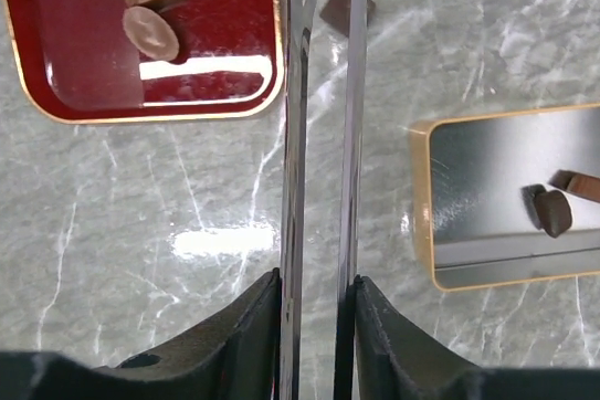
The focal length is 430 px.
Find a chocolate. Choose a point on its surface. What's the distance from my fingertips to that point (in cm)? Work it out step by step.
Where the fingertips would meet: pixel (318, 283), depth: about 14.9 cm
Chocolate: pixel (146, 29), depth: about 26.7 cm
Ahead = object depth - fingertip depth = 26.7 - 14.9 = 11.8 cm
Right of the fingertips: about -11.2 cm
Down from the fingertips: about -14.4 cm
Straight-line distance = sqrt(ahead^2 + right^2 + down^2) = sqrt(11.8^2 + (-11.2)^2 + (-14.4)^2) = 21.7 cm
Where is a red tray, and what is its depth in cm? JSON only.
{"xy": [83, 73], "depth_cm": 29.0}
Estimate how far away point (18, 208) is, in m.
0.315
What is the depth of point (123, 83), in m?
0.293
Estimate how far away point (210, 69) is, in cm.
29.4
